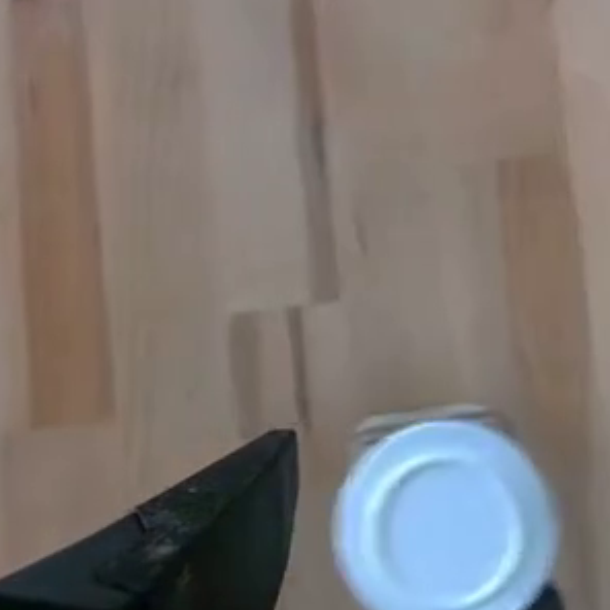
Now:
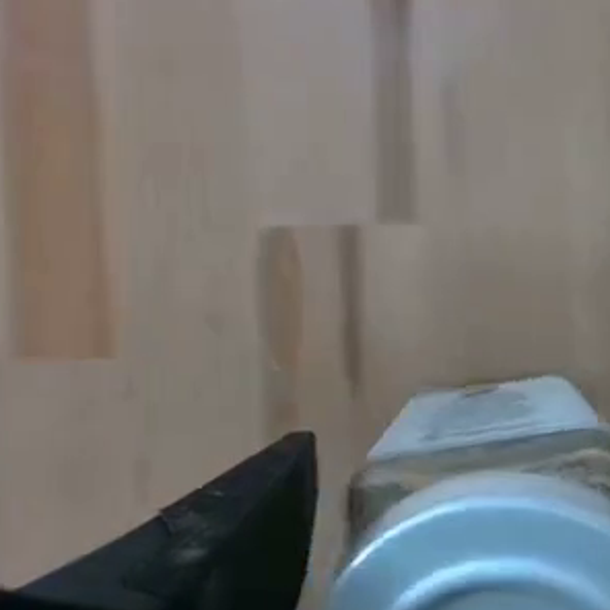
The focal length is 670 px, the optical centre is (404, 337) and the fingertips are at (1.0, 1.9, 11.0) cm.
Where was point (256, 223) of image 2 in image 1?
[225, 311]
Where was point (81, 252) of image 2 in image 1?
[86, 340]
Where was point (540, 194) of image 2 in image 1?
[426, 277]
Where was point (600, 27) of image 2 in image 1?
[453, 164]
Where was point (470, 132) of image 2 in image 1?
[374, 237]
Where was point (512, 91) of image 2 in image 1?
[399, 209]
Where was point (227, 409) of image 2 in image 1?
[210, 451]
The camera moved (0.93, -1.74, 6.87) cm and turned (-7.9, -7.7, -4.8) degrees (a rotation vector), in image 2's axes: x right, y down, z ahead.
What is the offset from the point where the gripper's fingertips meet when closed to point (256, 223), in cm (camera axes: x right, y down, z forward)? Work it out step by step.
In image 1: (225, 311)
Lens distortion: small
Corrected for the turn = (225, 311) rotated by (7.9, 7.7, 4.8) degrees = (323, 208)
Disparity in x = 323 - 256 = 67 px
Pixels from centre = 323 - 404 = -81 px
Depth = (focal length * move right - pixels from centre * move ahead) / disparity = (670 * 0.93 - (-81) * 6.87) / 67 = (623.1 - (-556.47)) / 67 = 1179.57 / 67 = 17.6 cm
Right of the camera = (x - centre x) * depth / focal length = (256 - 404) * 17.6 / 670 = -3.9 cm
Down from the camera = (y - centre y) * depth / focal length = (223 - 337) * 17.6 / 670 = -3.0 cm
From the fingertips = (right, down, depth) - fingertips = (-3.9, -3.0, 17.6) - (1.0, 1.9, 11.0) = (-4.9, -4.9, 6.6) cm
Between the fingers? no
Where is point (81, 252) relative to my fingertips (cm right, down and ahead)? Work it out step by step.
In image 1: (86, 340)
Lens distortion: small
Corrected for the turn = (86, 340) rotated by (7.9, 7.7, 4.8) degrees = (192, 227)
Disparity in x = 192 - 81 = 111 px
Pixels from centre = 192 - 404 = -212 px
Depth = (focal length * move right - pixels from centre * move ahead) / disparity = (670 * 0.93 - (-212) * 6.87) / 111 = (623.1 - (-1456.44)) / 111 = 2079.54 / 111 = 18.7 cm
Right of the camera = (x - centre x) * depth / focal length = (81 - 404) * 18.7 / 670 = -9.0 cm
Down from the camera = (y - centre y) * depth / focal length = (252 - 337) * 18.7 / 670 = -2.4 cm
From the fingertips = (right, down, depth) - fingertips = (-9.0, -2.4, 18.7) - (1.0, 1.9, 11.0) = (-10.0, -4.3, 7.7) cm
Between the fingers? no
